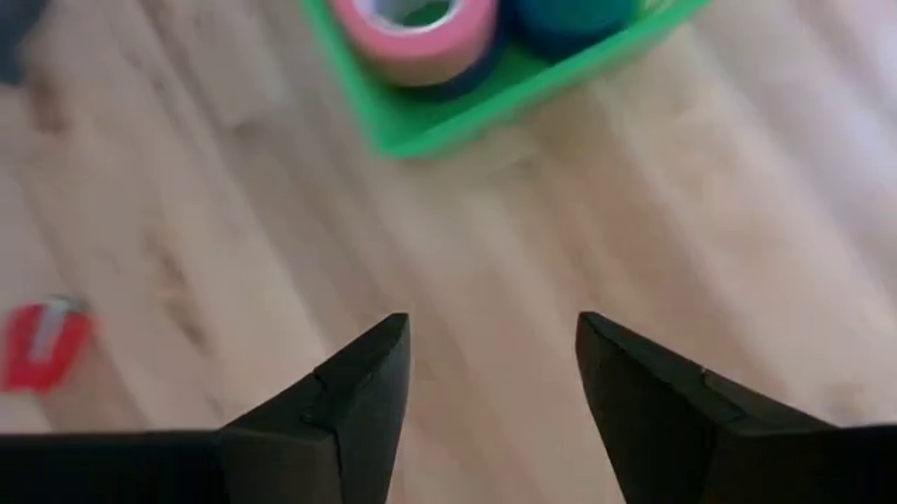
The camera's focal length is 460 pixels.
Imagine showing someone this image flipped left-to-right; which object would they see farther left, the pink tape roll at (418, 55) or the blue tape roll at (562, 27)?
The blue tape roll

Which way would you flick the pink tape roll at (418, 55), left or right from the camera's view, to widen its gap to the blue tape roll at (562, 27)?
Left

